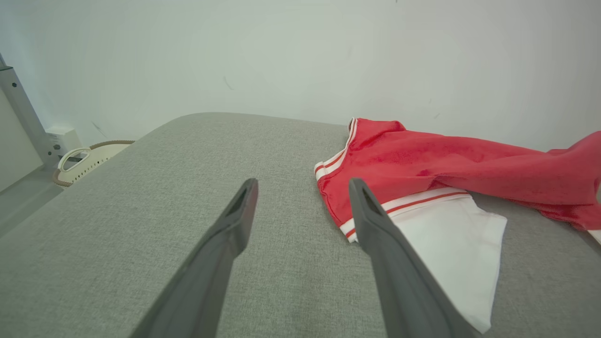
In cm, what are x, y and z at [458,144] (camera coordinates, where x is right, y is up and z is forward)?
(19.6, 1.9, 27.8)

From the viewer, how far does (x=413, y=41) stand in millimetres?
509

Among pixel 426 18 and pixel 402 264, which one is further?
pixel 426 18

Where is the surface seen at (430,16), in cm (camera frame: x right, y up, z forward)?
(28.3, 31.1, 48.2)

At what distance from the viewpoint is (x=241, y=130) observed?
37.9cm

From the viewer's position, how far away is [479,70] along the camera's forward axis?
52.4 cm

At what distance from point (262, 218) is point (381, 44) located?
494 mm

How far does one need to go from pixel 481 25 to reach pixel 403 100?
0.218m

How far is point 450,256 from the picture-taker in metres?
0.190

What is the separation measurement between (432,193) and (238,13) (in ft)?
1.770

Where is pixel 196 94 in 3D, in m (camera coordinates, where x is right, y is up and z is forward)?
(-0.276, 0.179, 0.616)

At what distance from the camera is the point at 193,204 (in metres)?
0.226

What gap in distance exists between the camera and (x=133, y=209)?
0.720 feet

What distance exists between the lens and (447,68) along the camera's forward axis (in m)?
0.531

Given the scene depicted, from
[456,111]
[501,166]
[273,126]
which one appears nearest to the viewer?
[501,166]

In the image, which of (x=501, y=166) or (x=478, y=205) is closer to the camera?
(x=501, y=166)

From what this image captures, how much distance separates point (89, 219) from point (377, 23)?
59.0 centimetres

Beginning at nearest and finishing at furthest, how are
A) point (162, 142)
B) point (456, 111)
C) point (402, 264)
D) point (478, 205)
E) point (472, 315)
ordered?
point (402, 264), point (472, 315), point (478, 205), point (162, 142), point (456, 111)

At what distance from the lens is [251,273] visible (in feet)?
0.568

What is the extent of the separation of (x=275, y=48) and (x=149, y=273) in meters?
0.518

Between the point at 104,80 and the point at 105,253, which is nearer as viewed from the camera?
the point at 105,253

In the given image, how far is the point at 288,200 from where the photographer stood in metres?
0.235
